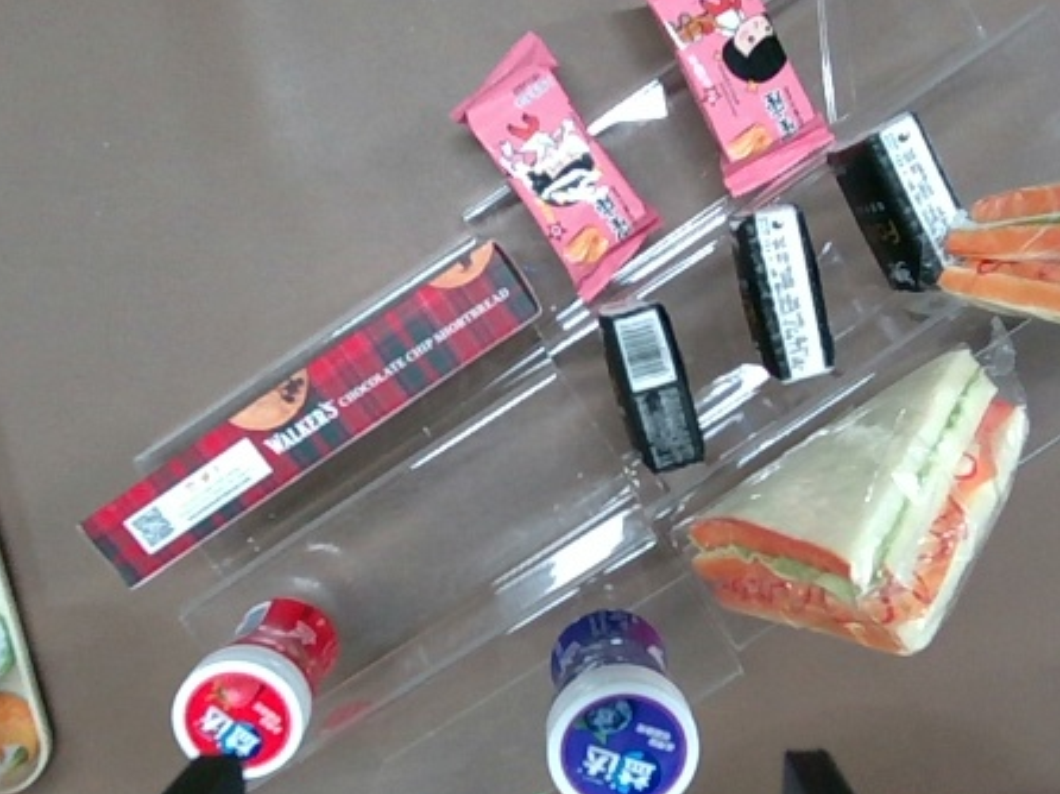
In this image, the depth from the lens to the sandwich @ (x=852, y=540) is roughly 29.8 cm.
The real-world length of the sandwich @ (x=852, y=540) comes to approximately 13.7 cm.
